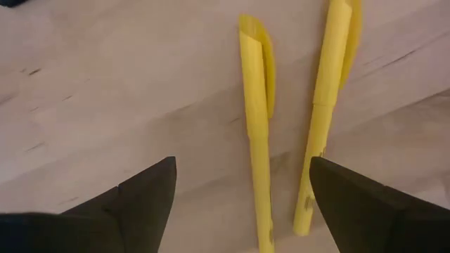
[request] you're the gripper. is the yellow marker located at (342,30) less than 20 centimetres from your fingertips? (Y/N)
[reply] Y
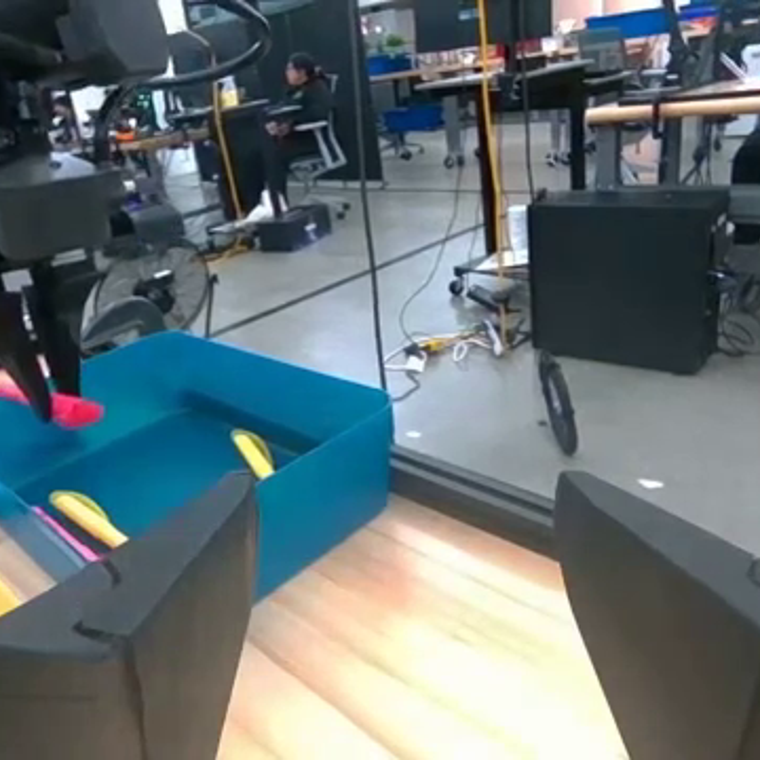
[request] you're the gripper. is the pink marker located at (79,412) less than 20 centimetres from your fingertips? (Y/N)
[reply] N
